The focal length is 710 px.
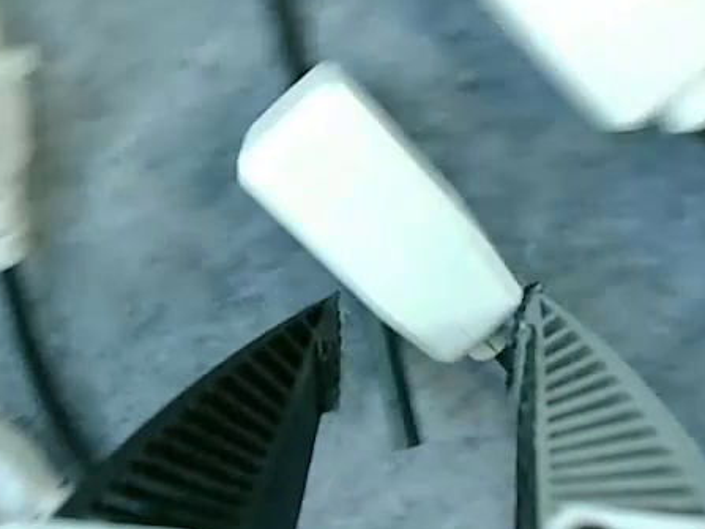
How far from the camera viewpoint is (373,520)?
169mm

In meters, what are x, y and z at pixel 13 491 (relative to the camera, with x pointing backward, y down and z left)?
(-0.176, 0.054, 0.081)

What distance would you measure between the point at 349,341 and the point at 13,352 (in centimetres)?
7.9

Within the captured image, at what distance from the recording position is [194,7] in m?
0.14

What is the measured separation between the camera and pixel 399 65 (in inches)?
5.50

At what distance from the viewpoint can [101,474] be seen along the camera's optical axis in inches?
3.62

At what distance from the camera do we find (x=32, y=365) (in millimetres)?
171

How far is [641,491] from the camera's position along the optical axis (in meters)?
0.09

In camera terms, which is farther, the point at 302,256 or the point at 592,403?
the point at 302,256

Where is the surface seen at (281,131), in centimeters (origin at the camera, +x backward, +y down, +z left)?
(-12.8, -2.4, 1.3)

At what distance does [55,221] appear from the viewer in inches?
6.30

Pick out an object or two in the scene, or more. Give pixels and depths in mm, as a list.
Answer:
- white outlet socket (379,213): 131 mm

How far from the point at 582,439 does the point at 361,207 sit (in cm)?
5.7

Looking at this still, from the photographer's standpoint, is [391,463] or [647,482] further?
[391,463]

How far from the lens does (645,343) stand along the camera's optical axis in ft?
0.49

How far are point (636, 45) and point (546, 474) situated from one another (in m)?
0.08

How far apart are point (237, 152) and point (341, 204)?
0.03 metres
